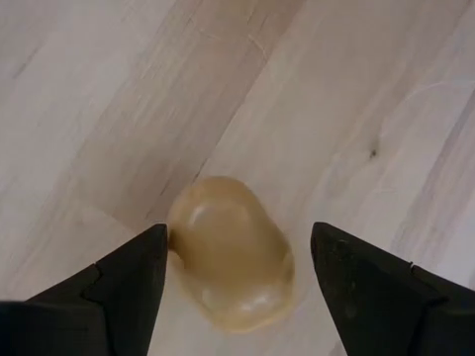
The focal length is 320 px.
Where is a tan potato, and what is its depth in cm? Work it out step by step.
Pixel: (232, 256)
Opposite edges: (185, 287), (274, 224)
Size in pixels = sqrt((274 - 185)^2 + (287 - 224)^2) = 109 px
Physical size ≈ 4.1 cm
Depth = focal length * physical size / size in pixels = 320 * 4.1 / 109 = 12.0 cm
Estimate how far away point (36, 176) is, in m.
0.127
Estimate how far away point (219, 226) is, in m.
0.115
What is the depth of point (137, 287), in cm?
8.1
